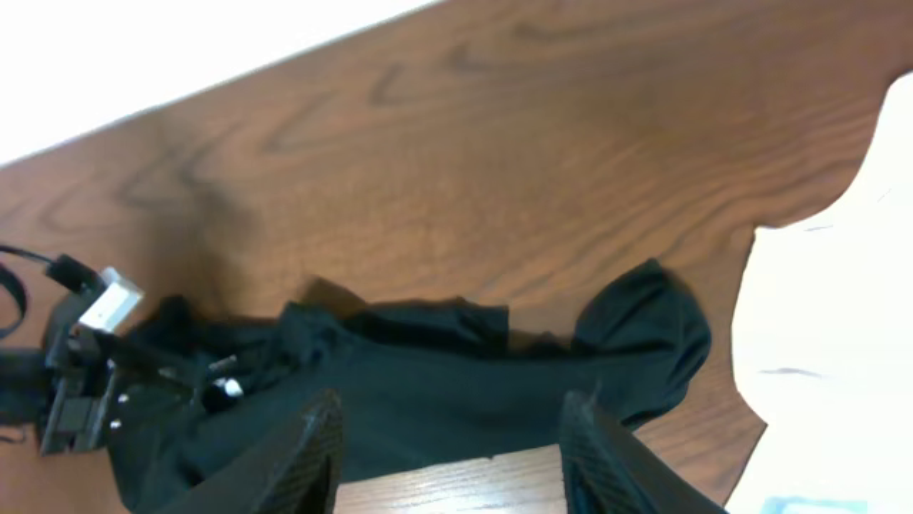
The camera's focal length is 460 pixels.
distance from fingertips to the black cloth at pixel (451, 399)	33.2 cm.
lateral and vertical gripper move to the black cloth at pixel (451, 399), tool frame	Left by 0.2 cm; down by 21.7 cm.
